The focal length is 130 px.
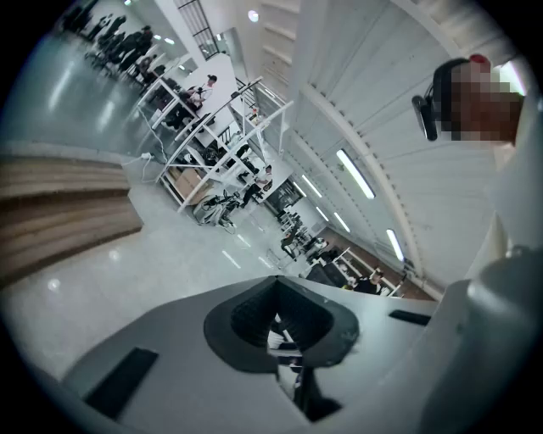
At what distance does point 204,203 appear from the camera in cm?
167.8

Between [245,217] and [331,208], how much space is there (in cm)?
360.2

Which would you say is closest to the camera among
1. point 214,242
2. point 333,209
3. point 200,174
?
point 200,174

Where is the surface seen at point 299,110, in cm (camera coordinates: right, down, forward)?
(64.7, -272.8, 275.2)

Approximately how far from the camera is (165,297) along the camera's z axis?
2.226ft

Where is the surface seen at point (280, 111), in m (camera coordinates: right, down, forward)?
(0.077, -1.281, 1.321)

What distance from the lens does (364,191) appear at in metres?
2.417

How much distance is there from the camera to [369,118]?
4.871ft

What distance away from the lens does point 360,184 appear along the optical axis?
238.5 centimetres

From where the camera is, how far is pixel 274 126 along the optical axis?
1.977 meters

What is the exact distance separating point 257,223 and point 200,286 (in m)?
3.421

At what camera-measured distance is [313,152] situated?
3.797m

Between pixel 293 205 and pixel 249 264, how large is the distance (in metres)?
3.538

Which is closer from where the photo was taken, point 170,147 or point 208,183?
point 208,183

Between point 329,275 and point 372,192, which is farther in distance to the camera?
point 372,192

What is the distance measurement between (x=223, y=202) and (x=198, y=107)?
15.875ft

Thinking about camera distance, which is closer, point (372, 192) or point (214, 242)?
point (214, 242)

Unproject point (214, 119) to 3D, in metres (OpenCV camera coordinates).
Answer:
(-2.349, -3.750, 4.070)

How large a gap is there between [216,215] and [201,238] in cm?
45.6

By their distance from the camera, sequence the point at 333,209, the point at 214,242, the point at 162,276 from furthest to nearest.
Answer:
1. the point at 333,209
2. the point at 214,242
3. the point at 162,276

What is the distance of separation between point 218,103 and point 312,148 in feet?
13.476

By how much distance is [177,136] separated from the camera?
232.2 cm

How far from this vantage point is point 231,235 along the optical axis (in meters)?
2.290
